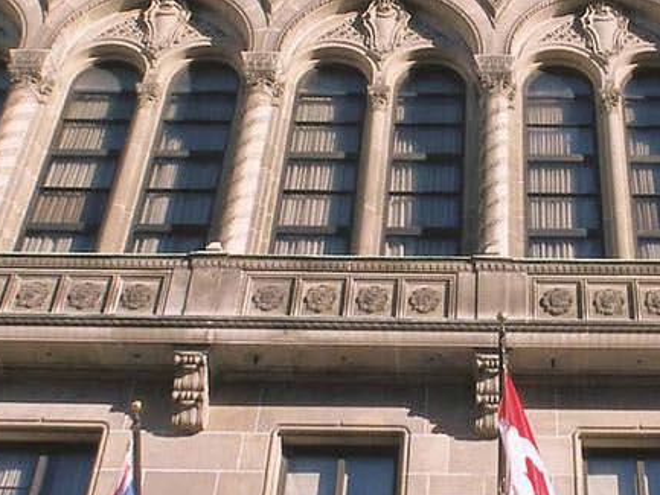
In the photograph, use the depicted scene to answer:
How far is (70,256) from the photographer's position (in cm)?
1856

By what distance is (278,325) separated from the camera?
17.0m

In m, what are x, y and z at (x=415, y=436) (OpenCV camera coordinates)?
(1.12, 2.37, 16.47)

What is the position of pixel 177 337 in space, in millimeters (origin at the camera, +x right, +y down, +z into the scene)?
(-1882, 1131, 17113)

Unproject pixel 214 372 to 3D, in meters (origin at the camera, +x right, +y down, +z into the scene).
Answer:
(-1.43, 1.60, 17.26)

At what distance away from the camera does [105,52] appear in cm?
2343

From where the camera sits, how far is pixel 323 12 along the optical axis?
23295 mm

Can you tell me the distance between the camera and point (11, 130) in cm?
2163

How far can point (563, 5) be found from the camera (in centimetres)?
2284

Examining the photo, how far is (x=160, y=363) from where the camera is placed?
17.4 m

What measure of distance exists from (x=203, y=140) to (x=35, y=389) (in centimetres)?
579

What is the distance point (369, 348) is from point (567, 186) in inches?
211

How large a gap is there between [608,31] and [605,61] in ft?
2.51

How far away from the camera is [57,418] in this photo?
17.3 meters

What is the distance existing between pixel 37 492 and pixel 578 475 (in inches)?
264

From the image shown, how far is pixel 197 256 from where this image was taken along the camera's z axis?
1827 cm

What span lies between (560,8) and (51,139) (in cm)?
905
